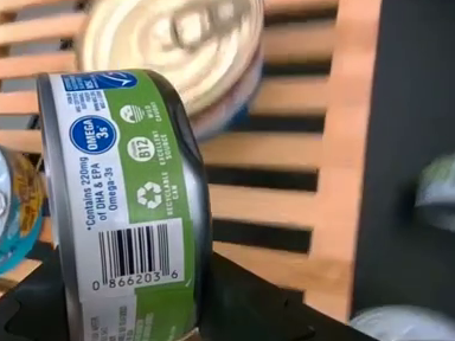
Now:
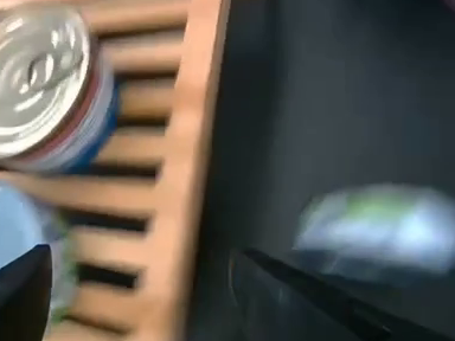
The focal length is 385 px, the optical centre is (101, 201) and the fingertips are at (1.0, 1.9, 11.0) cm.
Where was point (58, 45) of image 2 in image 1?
out of view
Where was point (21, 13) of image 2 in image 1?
out of view
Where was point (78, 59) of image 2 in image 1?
[241, 12]
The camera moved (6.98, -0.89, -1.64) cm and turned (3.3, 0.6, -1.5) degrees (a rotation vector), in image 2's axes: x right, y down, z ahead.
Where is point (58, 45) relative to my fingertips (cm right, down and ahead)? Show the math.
Match in image 1: out of view, so can't triangulate
Estimated depth ≈ 18.4 cm
Right of the camera = (x - centre x) * depth / focal length = (58 - 101) * 18.4 / 385 = -2.1 cm
Down from the camera = (y - centre y) * depth / focal length = (45 - 201) * 18.4 / 385 = -7.5 cm
Offset = (right, down, depth) - fingertips = (-2.1, -7.5, 18.4) - (1.0, 1.9, 11.0) = (-3.1, -9.4, 7.4) cm
Would closing now pinch that exact spot? no
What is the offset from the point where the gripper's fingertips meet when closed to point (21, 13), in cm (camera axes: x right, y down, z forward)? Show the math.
Match in image 1: out of view, so can't triangulate
Estimated depth ≈ 19.8 cm
Right of the camera = (x - centre x) * depth / focal length = (21 - 101) * 19.8 / 385 = -4.1 cm
Down from the camera = (y - centre y) * depth / focal length = (13 - 201) * 19.8 / 385 = -9.7 cm
Offset = (right, down, depth) - fingertips = (-4.1, -9.7, 19.8) - (1.0, 1.9, 11.0) = (-5.1, -11.6, 8.8) cm
Would closing now pinch that exact spot? no
